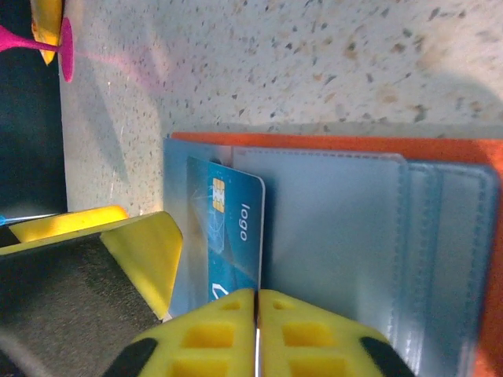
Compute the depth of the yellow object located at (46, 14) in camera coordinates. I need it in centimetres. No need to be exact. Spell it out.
Thirty-eight centimetres.

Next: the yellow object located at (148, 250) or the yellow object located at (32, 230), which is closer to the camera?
The yellow object located at (148, 250).

